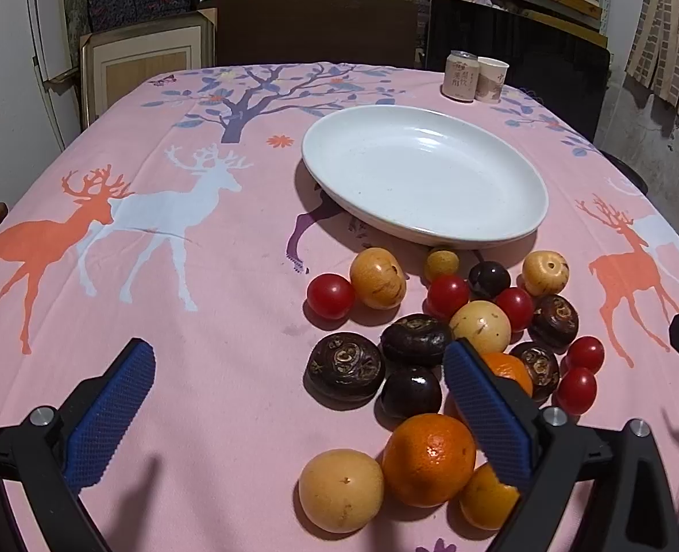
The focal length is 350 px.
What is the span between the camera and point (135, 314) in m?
0.211

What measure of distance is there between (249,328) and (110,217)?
18.5 cm

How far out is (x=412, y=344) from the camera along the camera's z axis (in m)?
0.201

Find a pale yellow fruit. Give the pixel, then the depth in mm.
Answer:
(342, 491), 127 mm

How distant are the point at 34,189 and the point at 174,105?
269 millimetres

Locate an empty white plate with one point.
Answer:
(423,176)

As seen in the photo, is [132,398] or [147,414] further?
[147,414]

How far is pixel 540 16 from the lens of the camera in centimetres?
108.0

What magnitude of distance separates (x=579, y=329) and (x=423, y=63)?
1.393 meters

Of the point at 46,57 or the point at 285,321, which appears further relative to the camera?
the point at 46,57

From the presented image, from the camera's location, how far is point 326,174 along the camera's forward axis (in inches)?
12.83

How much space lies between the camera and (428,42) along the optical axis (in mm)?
1156

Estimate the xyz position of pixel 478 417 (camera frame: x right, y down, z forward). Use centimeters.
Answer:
(4.0, 4.0, 8.9)

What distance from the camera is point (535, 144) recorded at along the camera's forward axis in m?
0.477

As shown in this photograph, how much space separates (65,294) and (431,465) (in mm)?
265

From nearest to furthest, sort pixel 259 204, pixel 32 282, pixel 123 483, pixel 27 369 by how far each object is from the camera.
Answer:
pixel 123 483, pixel 27 369, pixel 32 282, pixel 259 204

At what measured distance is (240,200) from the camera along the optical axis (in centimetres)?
31.3

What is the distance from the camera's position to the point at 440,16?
106.4 cm

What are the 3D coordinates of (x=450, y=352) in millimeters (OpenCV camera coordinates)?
(37, 26, 112)
